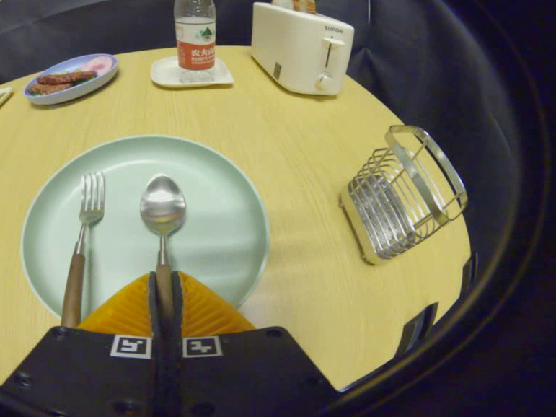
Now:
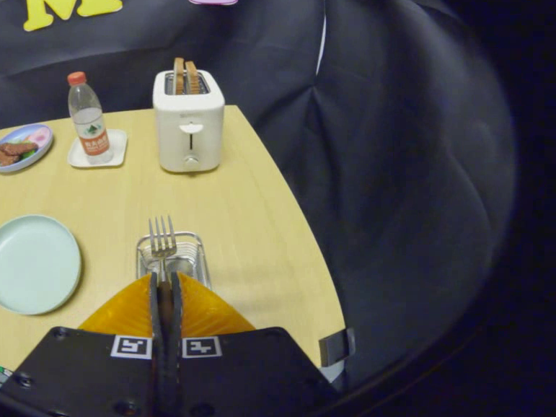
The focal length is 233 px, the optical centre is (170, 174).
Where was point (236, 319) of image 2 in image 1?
on the gripper
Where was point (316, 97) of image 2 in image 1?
[370, 57]
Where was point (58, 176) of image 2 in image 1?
[140, 98]
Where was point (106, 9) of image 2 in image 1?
out of view
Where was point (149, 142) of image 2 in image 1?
[248, 71]
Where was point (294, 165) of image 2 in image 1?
hidden
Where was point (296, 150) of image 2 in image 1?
hidden
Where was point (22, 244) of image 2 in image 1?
[110, 190]
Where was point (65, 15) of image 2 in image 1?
out of view
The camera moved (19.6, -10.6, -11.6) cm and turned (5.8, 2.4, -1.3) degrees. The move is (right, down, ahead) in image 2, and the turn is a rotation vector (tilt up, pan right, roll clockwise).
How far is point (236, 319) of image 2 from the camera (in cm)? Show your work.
In image 1: it moves with the camera, so can't triangulate
Estimated depth ≈ 7.9 cm
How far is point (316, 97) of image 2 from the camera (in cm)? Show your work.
In image 1: (370, 57)
Lens distortion: too large to triangulate
Estimated depth ≈ 68.3 cm
